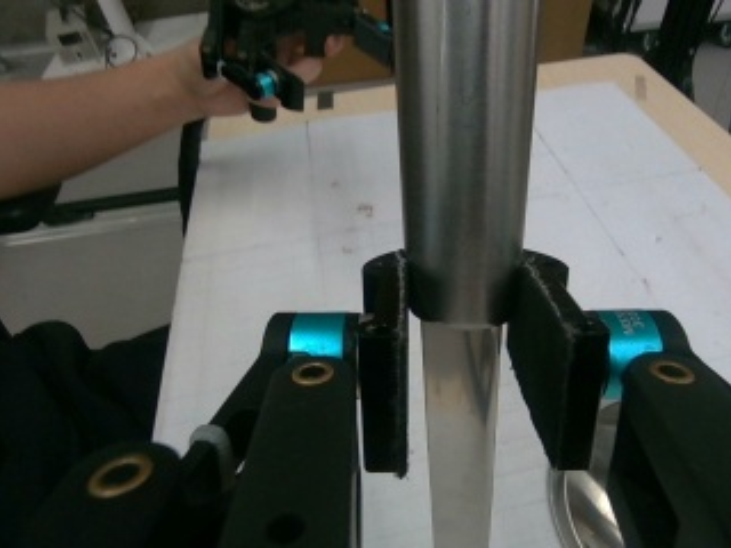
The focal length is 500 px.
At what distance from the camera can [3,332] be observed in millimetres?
601

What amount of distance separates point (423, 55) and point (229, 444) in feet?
0.213

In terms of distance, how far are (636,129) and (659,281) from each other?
0.231 m

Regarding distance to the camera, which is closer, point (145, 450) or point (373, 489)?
point (145, 450)

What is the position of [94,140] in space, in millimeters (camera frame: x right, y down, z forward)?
(-238, -118, 459)

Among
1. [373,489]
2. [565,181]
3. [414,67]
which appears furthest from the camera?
[565,181]

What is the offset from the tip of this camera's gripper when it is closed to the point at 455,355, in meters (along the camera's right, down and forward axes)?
(0.000, 0.011, -0.008)

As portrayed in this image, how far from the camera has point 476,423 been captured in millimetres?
119

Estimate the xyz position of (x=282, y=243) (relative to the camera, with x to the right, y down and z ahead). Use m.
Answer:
(-0.074, -0.028, 0.461)

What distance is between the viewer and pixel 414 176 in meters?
0.087

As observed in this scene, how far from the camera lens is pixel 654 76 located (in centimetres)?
62.5

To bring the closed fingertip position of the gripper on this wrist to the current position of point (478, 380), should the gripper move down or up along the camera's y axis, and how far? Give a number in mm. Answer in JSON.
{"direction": "down", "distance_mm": 17}

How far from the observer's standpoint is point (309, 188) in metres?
0.512

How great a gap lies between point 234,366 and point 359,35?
0.270 metres

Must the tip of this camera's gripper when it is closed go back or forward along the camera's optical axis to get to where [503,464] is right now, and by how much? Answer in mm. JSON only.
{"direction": "forward", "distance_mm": 186}

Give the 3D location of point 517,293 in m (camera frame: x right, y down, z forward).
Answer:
(0.030, 0.004, 0.096)

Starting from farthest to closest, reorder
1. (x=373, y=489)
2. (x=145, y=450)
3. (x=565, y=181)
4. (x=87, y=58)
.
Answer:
(x=87, y=58) > (x=565, y=181) > (x=373, y=489) > (x=145, y=450)

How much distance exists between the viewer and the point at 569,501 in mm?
274

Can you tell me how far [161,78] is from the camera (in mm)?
440

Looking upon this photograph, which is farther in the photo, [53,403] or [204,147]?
[204,147]

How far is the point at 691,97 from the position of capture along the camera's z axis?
1292mm

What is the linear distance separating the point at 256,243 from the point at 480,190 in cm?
39.9

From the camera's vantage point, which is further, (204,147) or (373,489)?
(204,147)

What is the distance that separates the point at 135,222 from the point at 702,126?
1541mm

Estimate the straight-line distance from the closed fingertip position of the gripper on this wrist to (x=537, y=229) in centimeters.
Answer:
35.5

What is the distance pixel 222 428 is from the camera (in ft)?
0.230

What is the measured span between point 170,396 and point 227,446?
1.059 ft
